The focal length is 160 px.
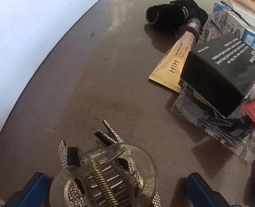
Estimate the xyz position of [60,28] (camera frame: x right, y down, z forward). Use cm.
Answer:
(-8.3, -10.0, 18.5)

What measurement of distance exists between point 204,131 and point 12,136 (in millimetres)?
172

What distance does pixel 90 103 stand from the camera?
0.461ft

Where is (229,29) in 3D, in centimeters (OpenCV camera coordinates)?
(15.6, -11.8, 19.6)

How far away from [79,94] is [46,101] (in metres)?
0.03

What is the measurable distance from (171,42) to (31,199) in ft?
0.72

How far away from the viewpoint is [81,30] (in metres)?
0.21

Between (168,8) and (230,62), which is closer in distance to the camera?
(230,62)

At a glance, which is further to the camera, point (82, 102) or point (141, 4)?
point (141, 4)

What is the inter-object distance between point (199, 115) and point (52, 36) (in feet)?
0.60

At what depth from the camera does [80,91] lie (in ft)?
0.49

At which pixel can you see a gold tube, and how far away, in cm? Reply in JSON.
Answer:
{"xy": [176, 60], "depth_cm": 16.4}

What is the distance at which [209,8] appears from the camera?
304 mm

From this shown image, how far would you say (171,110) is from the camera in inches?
5.37

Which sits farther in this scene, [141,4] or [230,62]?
[141,4]

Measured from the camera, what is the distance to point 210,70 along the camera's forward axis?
0.11 metres

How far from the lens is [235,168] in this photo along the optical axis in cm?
11.2

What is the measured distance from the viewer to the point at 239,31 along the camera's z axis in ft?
0.55
